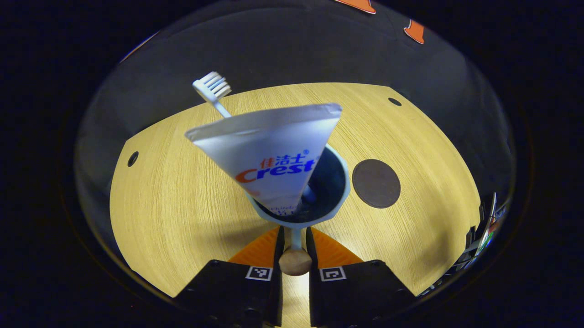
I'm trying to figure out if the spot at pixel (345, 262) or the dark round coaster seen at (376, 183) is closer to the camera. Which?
the spot at pixel (345, 262)
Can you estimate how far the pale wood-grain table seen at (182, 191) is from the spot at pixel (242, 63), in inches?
14.1 inches
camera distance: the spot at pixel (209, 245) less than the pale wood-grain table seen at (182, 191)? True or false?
true
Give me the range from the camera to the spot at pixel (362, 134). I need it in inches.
11.8 inches
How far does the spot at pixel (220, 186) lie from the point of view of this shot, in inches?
9.1 inches
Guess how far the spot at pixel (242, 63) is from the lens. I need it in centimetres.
25.8 centimetres
